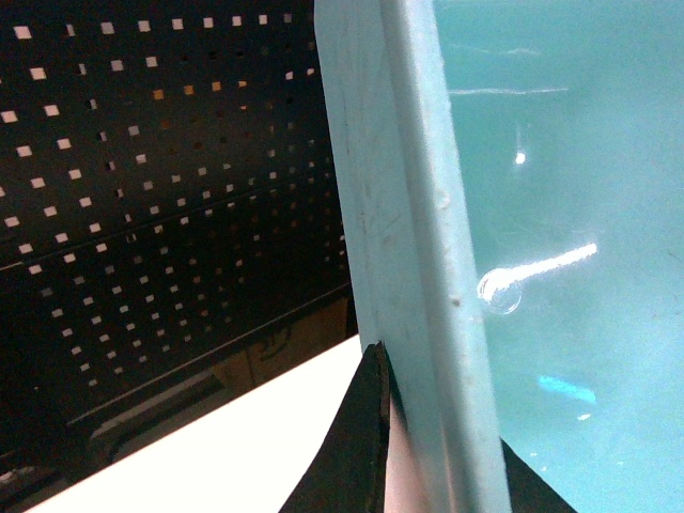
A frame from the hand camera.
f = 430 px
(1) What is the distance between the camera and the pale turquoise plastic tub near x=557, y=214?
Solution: About 15.6 centimeters
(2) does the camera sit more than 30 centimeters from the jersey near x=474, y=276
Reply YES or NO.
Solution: I can't see the jersey here.
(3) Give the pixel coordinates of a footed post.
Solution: The camera can't see the footed post from here.
